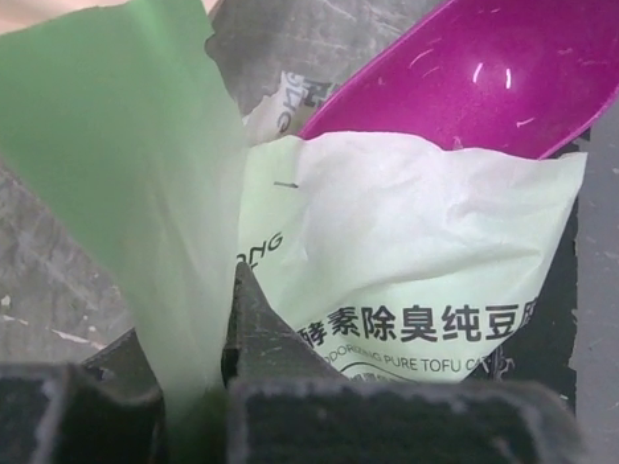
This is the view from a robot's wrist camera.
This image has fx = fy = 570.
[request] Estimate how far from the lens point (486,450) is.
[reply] The camera is 33 mm from point (486,450).
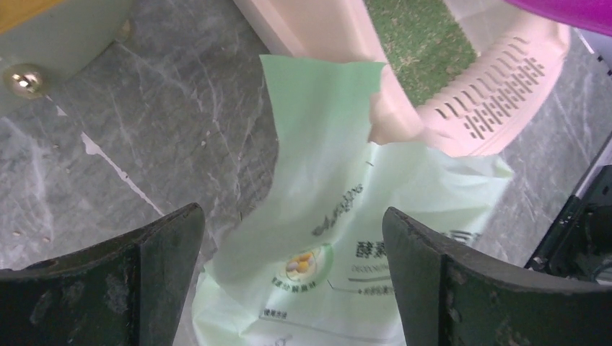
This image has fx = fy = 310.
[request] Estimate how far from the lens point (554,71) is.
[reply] The camera is 310 mm from point (554,71).
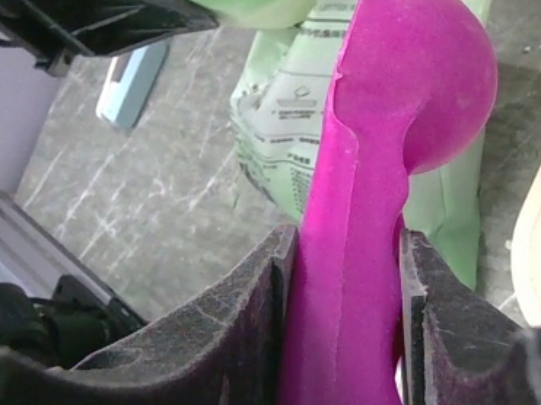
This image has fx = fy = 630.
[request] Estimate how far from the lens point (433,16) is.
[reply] The camera is 164 mm from point (433,16).
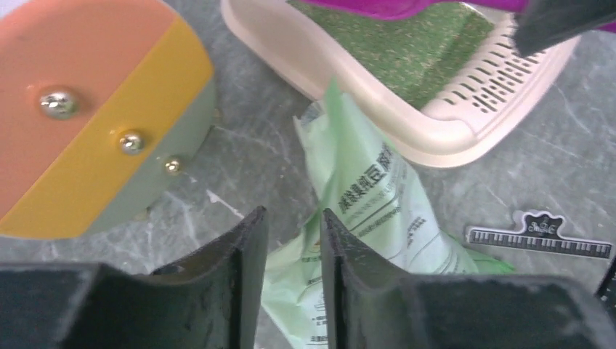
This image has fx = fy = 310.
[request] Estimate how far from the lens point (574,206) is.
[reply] The camera is 357 mm from point (574,206).
